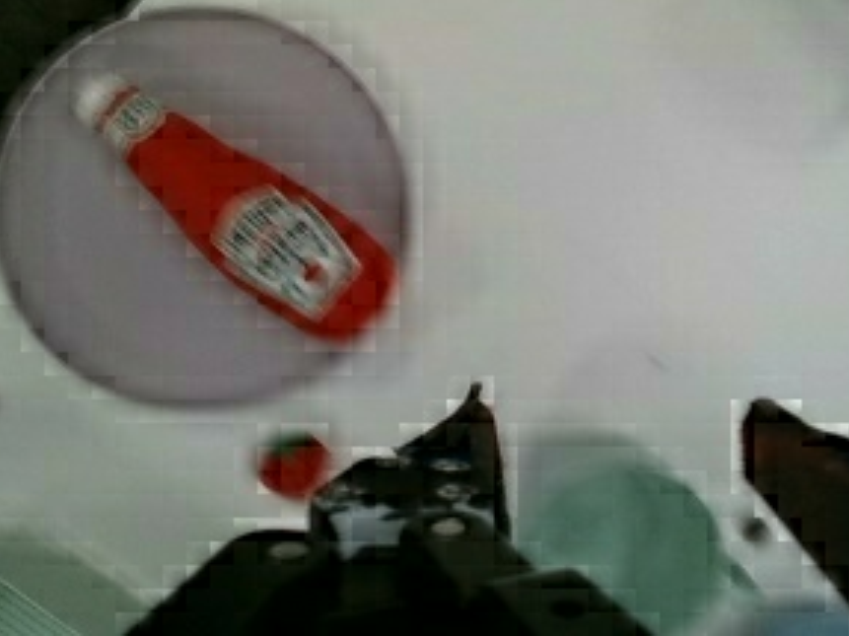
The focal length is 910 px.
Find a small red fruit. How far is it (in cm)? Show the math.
Pixel: (294, 462)
Edge pixels: (258, 465), (329, 465)
Span in the image = 329 - 258 = 71 px
True span: about 4.5 cm
Depth = focal length * true span / span in the image = 910 * 4.5 / 71 = 57.7 cm
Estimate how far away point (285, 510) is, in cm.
58.4
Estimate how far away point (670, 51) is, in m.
0.582
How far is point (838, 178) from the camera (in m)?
0.587
